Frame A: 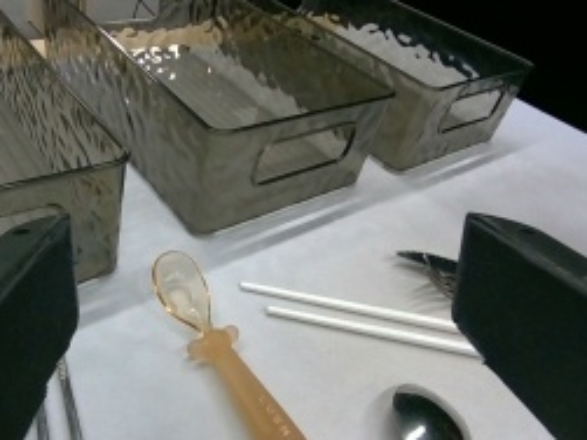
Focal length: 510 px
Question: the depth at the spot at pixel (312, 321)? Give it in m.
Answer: 0.279 meters.

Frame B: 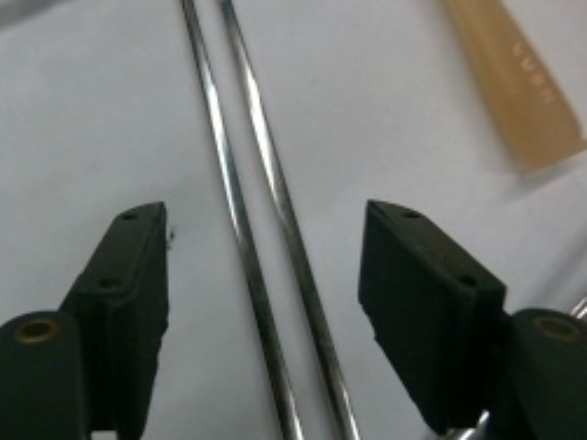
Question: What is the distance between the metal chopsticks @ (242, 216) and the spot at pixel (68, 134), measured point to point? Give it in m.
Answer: 0.058 meters.

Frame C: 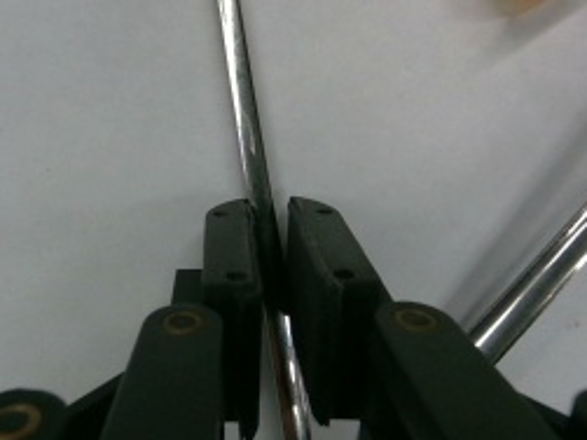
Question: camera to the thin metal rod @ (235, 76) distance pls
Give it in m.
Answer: 0.105 meters.

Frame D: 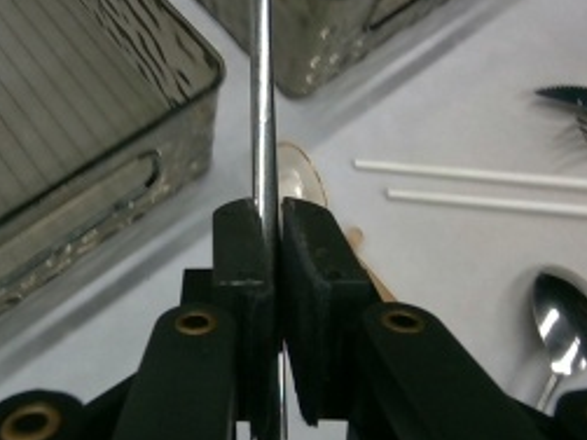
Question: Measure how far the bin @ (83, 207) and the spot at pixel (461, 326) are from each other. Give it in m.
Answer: 0.170 meters.

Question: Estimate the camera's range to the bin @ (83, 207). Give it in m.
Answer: 0.172 meters.

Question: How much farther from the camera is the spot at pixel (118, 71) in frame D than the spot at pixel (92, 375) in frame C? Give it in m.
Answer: 0.141 meters.

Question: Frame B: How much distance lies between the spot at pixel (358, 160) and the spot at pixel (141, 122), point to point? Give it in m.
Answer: 0.067 meters.

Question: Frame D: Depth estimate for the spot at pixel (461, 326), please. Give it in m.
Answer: 0.238 meters.

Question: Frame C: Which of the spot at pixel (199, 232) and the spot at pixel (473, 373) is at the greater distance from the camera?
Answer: The spot at pixel (199, 232).

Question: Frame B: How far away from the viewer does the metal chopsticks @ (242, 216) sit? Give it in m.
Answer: 0.151 meters.

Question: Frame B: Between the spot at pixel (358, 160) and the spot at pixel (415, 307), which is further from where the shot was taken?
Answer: The spot at pixel (358, 160).

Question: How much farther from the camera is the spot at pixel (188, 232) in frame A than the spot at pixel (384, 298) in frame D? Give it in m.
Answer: 0.077 meters.

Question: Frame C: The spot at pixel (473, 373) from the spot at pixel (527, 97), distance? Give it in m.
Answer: 0.076 meters.

